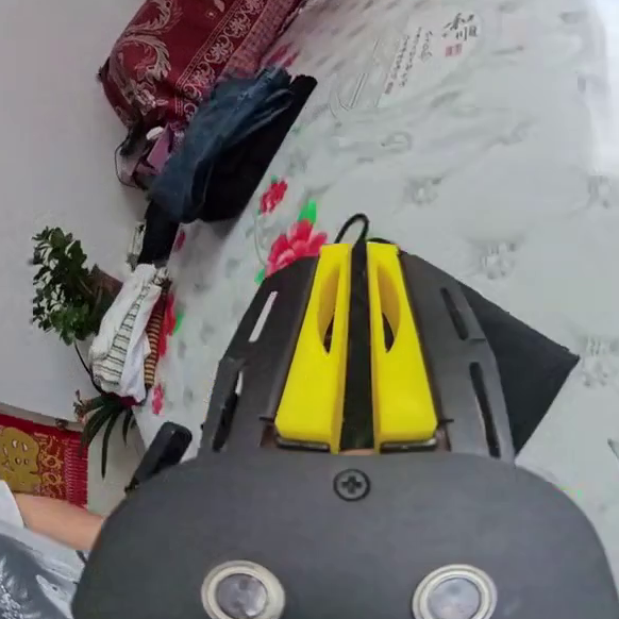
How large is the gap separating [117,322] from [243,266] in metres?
0.46

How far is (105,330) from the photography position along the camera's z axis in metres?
0.75

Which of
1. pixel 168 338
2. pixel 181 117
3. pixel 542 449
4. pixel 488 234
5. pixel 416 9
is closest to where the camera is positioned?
pixel 542 449

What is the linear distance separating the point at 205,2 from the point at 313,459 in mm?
1639

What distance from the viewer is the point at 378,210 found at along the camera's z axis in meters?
0.38

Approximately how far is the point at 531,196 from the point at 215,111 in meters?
0.61

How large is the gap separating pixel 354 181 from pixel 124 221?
58.98 inches

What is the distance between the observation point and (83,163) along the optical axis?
120.4 cm

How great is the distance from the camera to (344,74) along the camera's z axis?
537mm

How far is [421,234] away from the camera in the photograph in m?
0.32

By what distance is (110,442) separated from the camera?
1.47 m

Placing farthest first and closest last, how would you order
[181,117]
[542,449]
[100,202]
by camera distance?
[100,202]
[181,117]
[542,449]

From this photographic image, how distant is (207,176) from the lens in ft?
1.79

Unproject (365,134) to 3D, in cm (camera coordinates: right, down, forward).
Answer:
(9.1, -28.8, 43.3)

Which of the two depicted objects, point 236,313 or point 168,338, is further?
point 168,338

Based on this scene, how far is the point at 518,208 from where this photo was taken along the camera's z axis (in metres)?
0.24

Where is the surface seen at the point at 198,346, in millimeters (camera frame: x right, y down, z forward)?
(-248, 87, 655)

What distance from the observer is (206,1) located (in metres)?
0.83

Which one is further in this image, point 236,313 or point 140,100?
point 140,100

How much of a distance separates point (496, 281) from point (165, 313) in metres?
0.90

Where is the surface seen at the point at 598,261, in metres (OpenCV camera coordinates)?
(0.244, -0.029, 0.178)

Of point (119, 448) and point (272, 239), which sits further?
point (119, 448)

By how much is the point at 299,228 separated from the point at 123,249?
1395 millimetres
